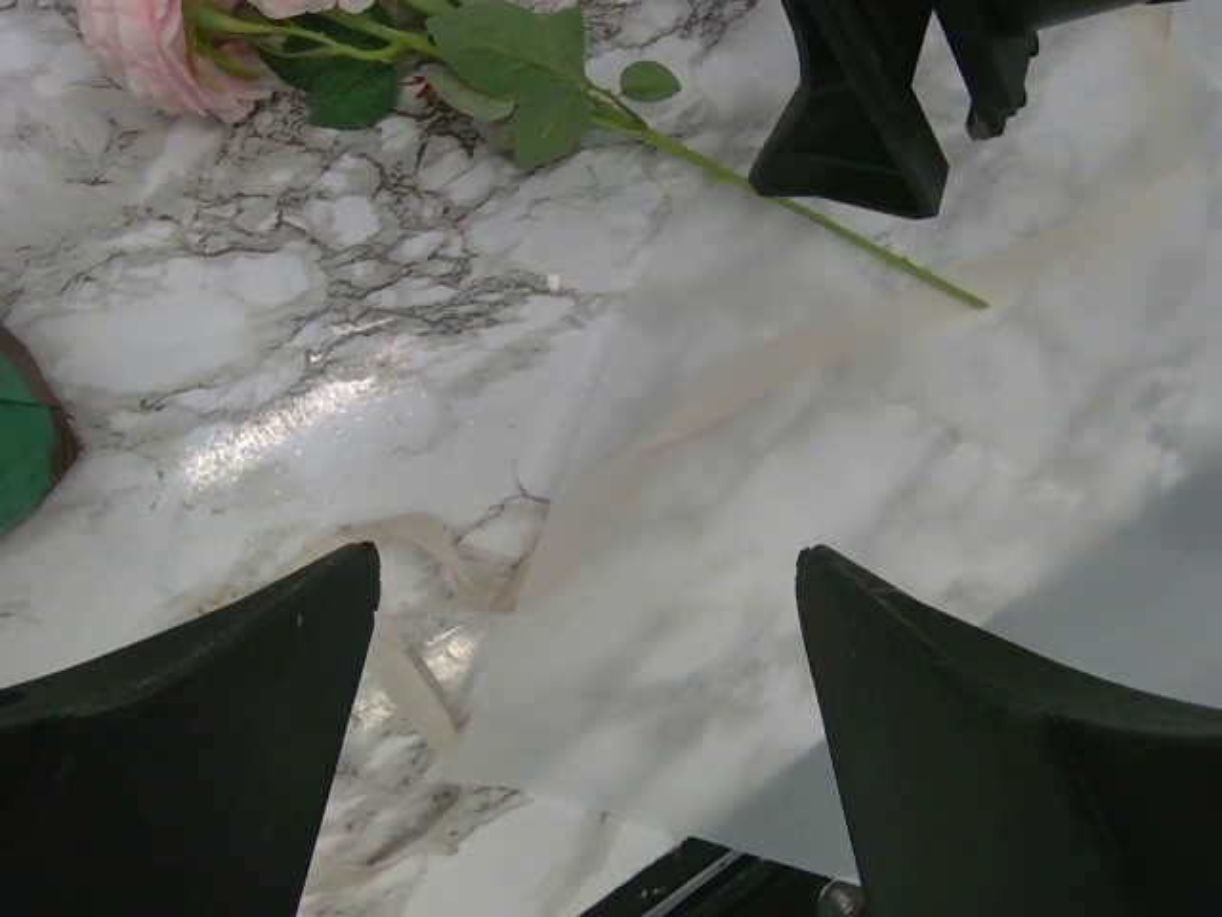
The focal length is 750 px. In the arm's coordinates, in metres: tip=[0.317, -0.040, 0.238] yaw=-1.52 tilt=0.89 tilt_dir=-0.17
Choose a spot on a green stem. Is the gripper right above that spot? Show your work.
Green stem: pixel (652, 138)
Going straight down, the gripper lands at: (484, 498)
Error right in the picture: about 0.080 m
Error up in the picture: about 0.176 m
Picture right, in the arm's axes = (cos(yaw), sin(yaw)) = (cos(-1.52), sin(-1.52)) = (0.051, -0.999)
Picture up, in the arm's axes = (-sin(yaw), cos(yaw)) = (0.999, 0.051)
Move = error right * picture right + error up * picture up = 0.080 * (0.051, -0.999) + 0.176 * (0.999, 0.051) = (0.180, -0.071) m
New position = tip + move = (0.317, -0.040) + (0.180, -0.071) = (0.497, -0.111) m
Length of the move = sqrt(0.180^2 + (-0.071)^2) = 0.193 m
Lined up (within 0.02 m)? 0.193 >= 0.02, so no
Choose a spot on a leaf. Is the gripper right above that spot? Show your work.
Leaf: pixel (646, 81)
Going straight down, the gripper lands at: (484, 498)
Error right in the picture: about 0.068 m
Error up in the picture: about 0.187 m
Picture right, in the arm's axes = (cos(yaw), sin(yaw)) = (cos(-1.52), sin(-1.52)) = (0.051, -0.999)
Picture up, in the arm's axes = (-sin(yaw), cos(yaw)) = (0.999, 0.051)
Move = error right * picture right + error up * picture up = 0.068 * (0.051, -0.999) + 0.187 * (0.999, 0.051) = (0.190, -0.058) m
New position = tip + move = (0.317, -0.040) + (0.190, -0.058) = (0.507, -0.098) m
Length of the move = sqrt(0.190^2 + (-0.058)^2) = 0.199 m
Lined up (within 0.02 m)? 0.199 >= 0.02, so no
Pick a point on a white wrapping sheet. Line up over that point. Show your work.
White wrapping sheet: pixel (1007, 459)
Going straight down, the gripper lands at: (484, 498)
Error right in the picture: about 0.309 m
Error up in the picture: about 0.018 m
Picture right, in the arm's axes = (cos(yaw), sin(yaw)) = (cos(-1.52), sin(-1.52)) = (0.051, -0.999)
Picture up, in the arm's axes = (-sin(yaw), cos(yaw)) = (0.999, 0.051)
Move = error right * picture right + error up * picture up = 0.309 * (0.051, -0.999) + 0.018 * (0.999, 0.051) = (0.034, -0.308) m
New position = tip + move = (0.317, -0.040) + (0.034, -0.308) = (0.351, -0.348) m
Length of the move = sqrt(0.034^2 + (-0.308)^2) = 0.310 m
Lined up to begin with (within 0.02 m)? 0.310 >= 0.02, so no
